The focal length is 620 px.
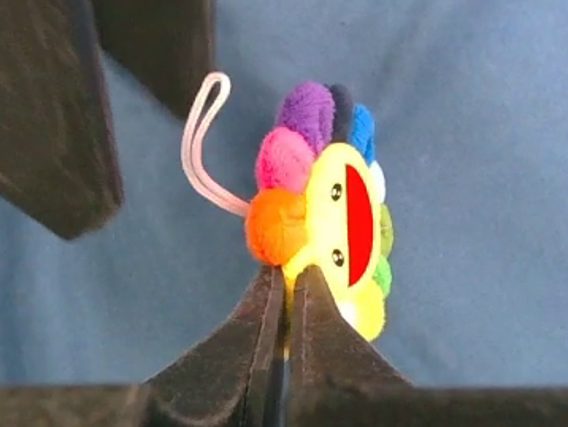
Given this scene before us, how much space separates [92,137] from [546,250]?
172mm

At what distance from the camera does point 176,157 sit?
213 mm

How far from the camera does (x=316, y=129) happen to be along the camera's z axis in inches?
5.80

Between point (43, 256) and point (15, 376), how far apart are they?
0.039m

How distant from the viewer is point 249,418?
7.3 centimetres

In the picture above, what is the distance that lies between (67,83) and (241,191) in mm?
134

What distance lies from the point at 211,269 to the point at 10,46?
0.447 feet

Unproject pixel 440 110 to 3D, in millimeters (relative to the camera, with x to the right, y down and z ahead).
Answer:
(55, -36, 216)

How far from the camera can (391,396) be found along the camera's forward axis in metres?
0.035

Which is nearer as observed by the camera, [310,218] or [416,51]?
[310,218]

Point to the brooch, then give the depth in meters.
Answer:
(332, 211), 0.148 meters

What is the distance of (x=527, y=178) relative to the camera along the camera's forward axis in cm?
21.2

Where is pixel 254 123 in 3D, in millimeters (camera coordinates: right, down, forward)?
(-10, -31, 215)

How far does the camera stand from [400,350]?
20.1cm

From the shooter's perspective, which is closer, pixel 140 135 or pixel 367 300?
pixel 367 300

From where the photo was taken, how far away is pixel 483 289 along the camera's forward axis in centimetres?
20.5

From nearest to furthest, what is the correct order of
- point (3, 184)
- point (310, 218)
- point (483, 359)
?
point (3, 184), point (310, 218), point (483, 359)

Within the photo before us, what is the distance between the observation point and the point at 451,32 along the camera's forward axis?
0.220 metres
